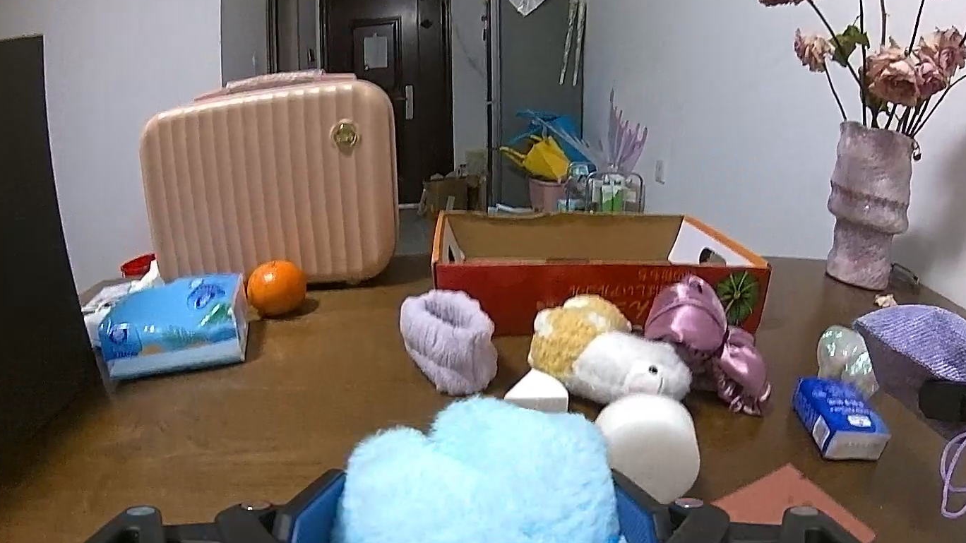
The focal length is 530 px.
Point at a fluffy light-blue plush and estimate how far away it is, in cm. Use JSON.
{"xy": [478, 513], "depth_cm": 11.5}
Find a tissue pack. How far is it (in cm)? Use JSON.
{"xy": [174, 325], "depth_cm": 40.4}
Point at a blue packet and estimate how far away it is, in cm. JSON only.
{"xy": [838, 417], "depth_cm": 29.9}
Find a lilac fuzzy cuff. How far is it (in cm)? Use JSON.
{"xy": [449, 339], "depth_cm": 37.4}
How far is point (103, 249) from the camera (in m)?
2.575
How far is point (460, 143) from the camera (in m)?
4.652
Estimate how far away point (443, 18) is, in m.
4.090
